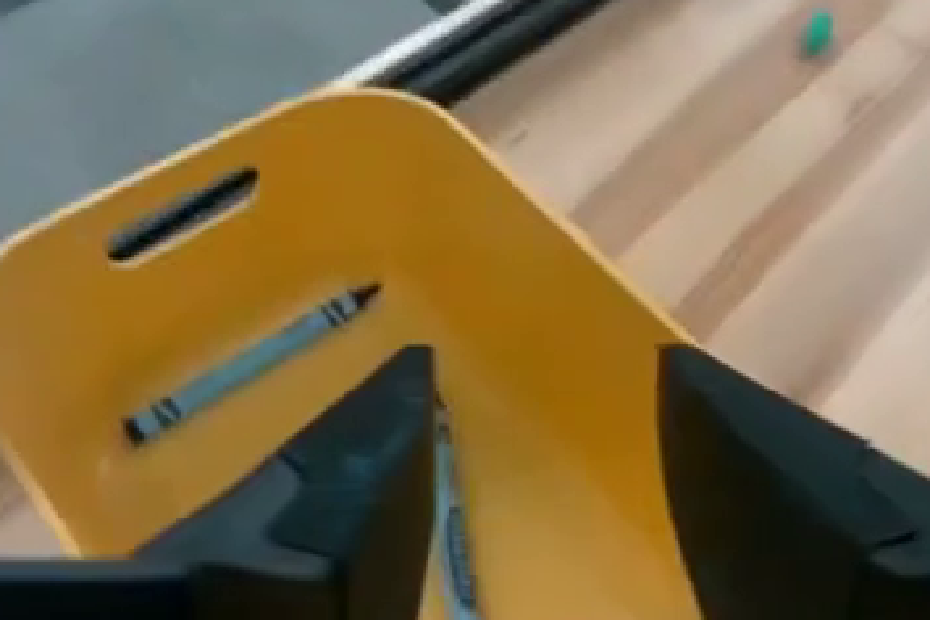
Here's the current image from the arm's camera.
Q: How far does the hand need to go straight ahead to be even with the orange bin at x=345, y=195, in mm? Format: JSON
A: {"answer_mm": 160}
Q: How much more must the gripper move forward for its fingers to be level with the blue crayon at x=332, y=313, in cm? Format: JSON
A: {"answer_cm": 16.5}
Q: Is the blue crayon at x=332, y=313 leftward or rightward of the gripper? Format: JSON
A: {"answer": "left"}
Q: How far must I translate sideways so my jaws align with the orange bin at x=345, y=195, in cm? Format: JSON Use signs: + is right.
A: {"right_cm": -5.2}
